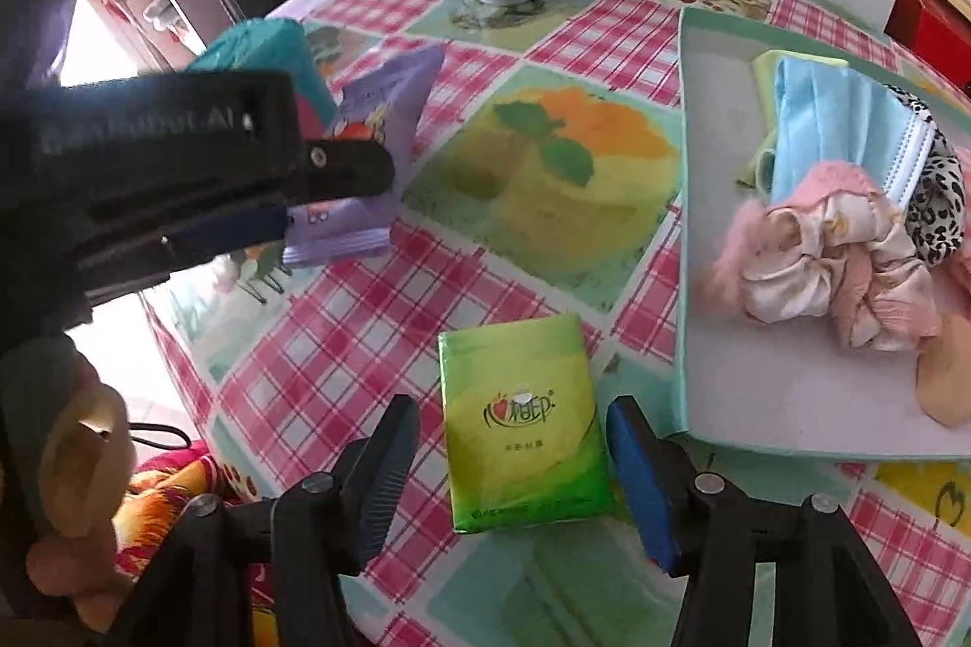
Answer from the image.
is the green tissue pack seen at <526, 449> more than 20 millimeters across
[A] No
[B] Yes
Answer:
B
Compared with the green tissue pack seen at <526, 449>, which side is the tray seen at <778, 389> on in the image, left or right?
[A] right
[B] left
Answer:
A
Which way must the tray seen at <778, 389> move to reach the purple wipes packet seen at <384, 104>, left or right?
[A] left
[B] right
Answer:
A
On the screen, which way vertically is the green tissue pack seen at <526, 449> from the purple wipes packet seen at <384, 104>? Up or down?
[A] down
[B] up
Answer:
A
